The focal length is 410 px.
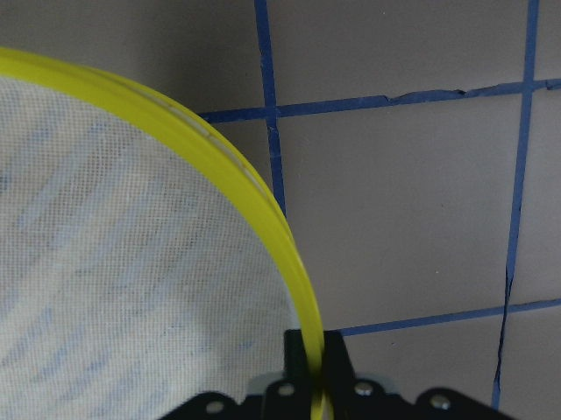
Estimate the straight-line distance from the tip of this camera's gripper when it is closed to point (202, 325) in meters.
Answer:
0.046

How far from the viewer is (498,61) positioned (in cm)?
35.9

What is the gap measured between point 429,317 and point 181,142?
40.3 cm

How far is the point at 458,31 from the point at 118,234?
0.332 meters

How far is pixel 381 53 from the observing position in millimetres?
348

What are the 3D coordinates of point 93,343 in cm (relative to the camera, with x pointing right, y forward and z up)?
(-7.7, 16.5, -5.4)

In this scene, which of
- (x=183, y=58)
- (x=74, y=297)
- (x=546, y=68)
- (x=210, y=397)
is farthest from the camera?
(x=546, y=68)

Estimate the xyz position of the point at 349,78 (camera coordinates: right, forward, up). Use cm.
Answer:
(5.9, 35.2, 11.5)

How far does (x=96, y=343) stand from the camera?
0.542 ft

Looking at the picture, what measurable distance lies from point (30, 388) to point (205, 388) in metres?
0.073

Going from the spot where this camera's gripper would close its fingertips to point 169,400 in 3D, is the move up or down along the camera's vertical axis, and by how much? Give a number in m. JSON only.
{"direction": "down", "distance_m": 0.021}

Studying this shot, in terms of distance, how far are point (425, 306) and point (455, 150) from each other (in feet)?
0.552

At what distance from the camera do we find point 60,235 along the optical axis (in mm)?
152

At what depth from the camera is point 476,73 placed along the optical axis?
14.20 inches

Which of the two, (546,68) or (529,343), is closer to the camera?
(546,68)

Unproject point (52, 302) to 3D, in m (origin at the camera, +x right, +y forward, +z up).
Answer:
(-0.090, 0.160, -0.036)

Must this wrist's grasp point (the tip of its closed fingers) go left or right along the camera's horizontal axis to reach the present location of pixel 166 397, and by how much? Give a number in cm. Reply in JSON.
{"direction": "left", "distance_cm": 6.0}

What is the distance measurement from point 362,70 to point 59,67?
0.289 m

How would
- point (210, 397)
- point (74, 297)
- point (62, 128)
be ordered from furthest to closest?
point (74, 297) > point (62, 128) > point (210, 397)

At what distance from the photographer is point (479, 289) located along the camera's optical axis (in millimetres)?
435

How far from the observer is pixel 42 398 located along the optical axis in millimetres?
169

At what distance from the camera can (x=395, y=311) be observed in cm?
43.4

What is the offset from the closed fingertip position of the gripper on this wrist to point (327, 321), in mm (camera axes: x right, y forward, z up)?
(36, 270, -59)

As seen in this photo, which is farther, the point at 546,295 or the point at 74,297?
the point at 546,295

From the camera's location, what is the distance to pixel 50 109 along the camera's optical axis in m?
0.132

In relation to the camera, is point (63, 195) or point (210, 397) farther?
point (63, 195)

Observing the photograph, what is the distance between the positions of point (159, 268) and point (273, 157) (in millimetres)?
227
